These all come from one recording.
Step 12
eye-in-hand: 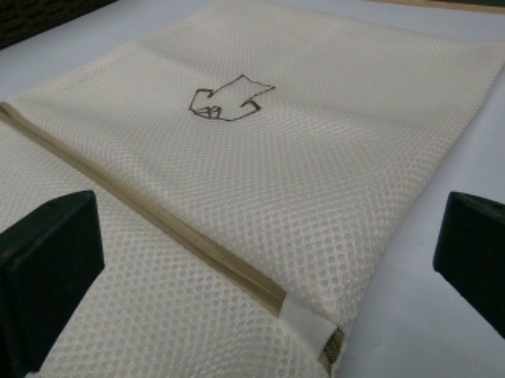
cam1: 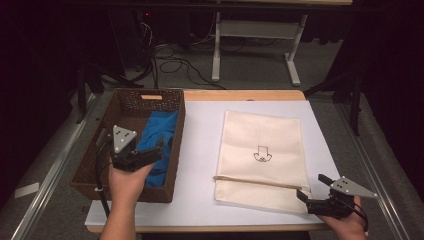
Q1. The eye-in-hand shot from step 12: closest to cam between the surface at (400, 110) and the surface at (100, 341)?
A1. Should be the surface at (100, 341).

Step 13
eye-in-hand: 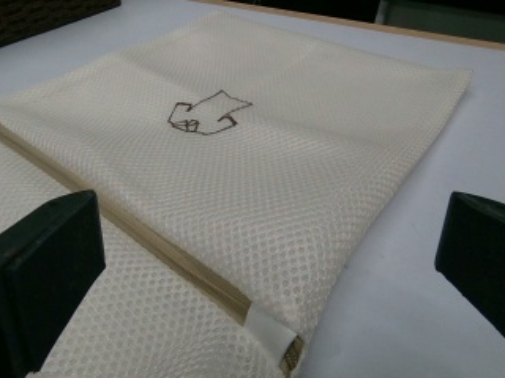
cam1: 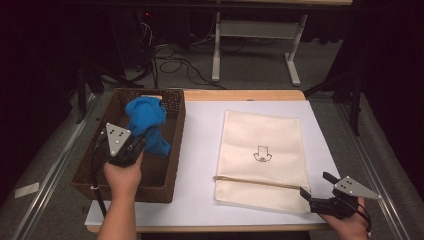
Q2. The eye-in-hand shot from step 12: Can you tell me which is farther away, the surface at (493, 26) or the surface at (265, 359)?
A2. Farther: the surface at (493, 26)

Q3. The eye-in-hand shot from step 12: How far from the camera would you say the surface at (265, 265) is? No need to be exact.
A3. The depth is 15 cm.

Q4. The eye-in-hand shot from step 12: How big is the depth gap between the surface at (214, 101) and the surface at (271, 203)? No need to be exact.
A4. The gap is 9 cm.

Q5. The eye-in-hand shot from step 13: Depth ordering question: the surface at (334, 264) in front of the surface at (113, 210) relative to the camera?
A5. Yes

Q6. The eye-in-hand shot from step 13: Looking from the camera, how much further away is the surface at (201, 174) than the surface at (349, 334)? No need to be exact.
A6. The surface at (201, 174) sits 5 cm further back.

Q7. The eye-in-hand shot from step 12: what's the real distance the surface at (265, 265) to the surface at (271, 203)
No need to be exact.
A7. 3 cm or so.

